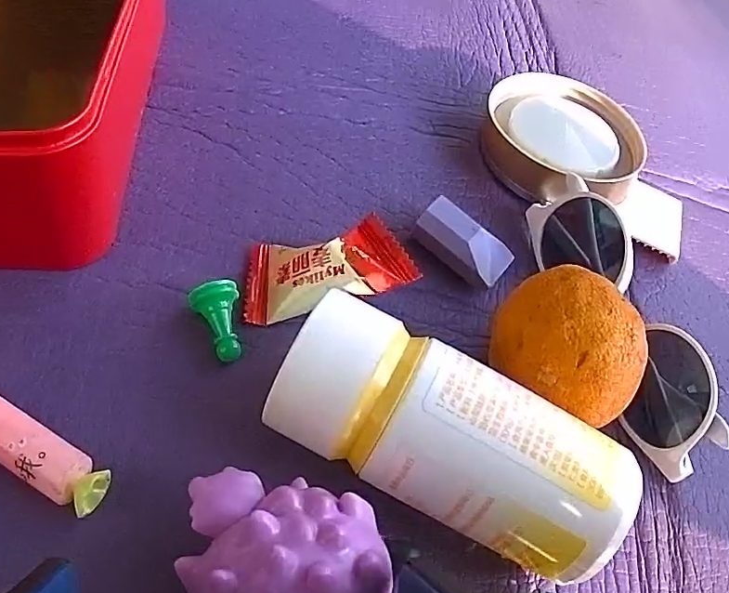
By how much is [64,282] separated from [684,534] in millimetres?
239

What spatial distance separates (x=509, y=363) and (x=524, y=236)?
9.0 cm

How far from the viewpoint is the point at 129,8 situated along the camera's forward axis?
0.763 ft

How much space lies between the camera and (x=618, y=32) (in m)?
0.438

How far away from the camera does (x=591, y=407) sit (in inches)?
8.02

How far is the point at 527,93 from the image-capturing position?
0.318 m

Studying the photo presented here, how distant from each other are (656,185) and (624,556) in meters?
0.202

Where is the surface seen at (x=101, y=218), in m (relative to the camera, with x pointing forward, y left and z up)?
(0.224, 0.088, 0.028)

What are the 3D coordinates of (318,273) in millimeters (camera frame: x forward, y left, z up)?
(227, 15, 7)

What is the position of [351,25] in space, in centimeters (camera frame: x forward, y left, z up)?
(35.9, 0.2, 14.7)

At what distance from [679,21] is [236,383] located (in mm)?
478

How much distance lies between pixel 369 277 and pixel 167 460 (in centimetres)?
8.6

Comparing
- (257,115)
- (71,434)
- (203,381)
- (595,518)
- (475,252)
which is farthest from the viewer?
(257,115)

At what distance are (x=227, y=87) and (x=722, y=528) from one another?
0.909 ft

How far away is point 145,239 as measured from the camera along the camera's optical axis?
244 mm

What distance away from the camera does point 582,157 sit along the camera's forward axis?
0.295m

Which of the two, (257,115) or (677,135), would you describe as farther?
(677,135)

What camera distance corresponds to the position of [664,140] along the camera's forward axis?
14.47 inches

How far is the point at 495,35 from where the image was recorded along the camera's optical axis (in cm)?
38.5

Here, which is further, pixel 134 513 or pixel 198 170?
pixel 198 170

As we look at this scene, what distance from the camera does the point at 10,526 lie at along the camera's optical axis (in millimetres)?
173

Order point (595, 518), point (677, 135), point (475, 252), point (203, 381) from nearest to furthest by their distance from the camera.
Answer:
point (595, 518) → point (203, 381) → point (475, 252) → point (677, 135)

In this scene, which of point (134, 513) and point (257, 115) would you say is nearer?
point (134, 513)
